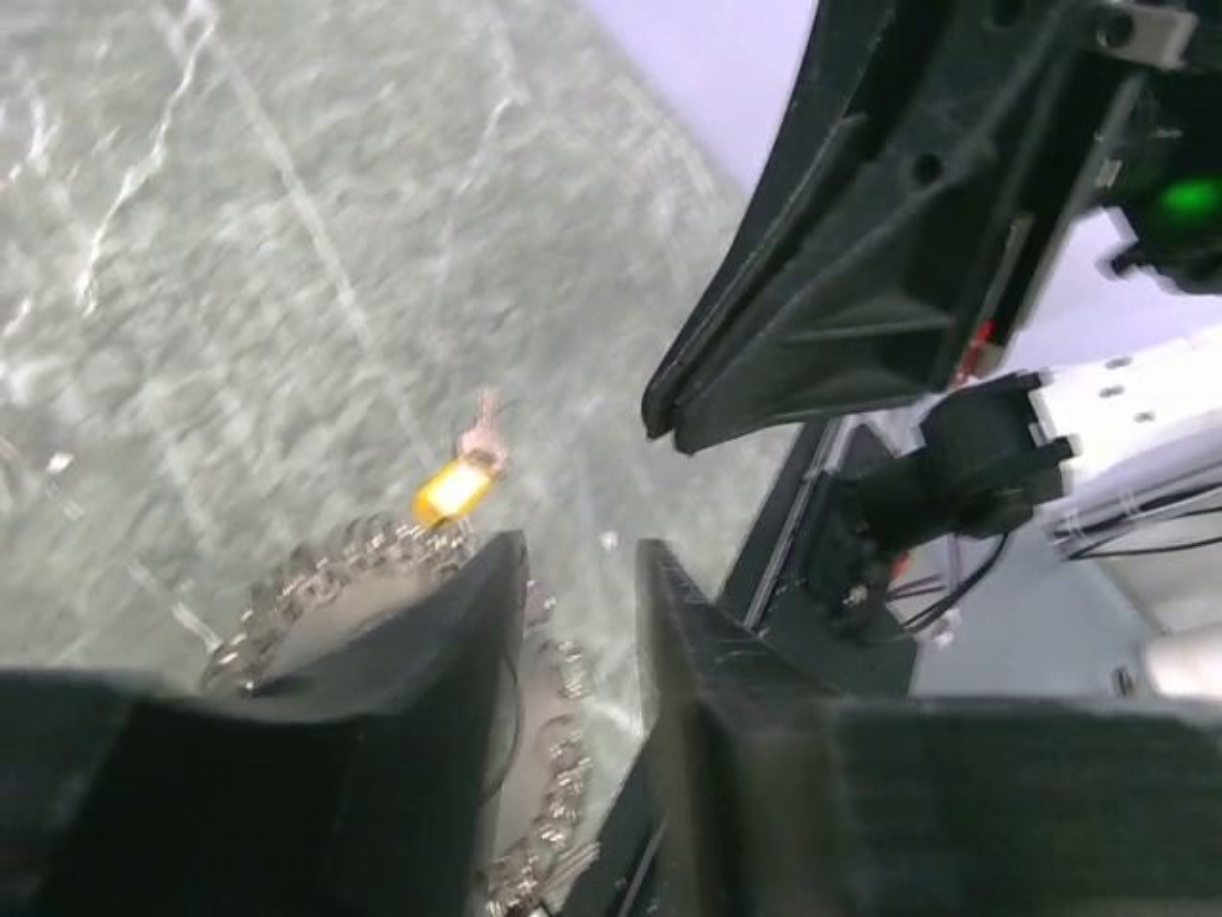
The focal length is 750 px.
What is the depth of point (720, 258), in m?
0.613
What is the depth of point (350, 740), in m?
0.061
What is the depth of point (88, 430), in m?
0.273
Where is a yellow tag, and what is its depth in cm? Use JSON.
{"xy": [461, 486], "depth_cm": 35.9}
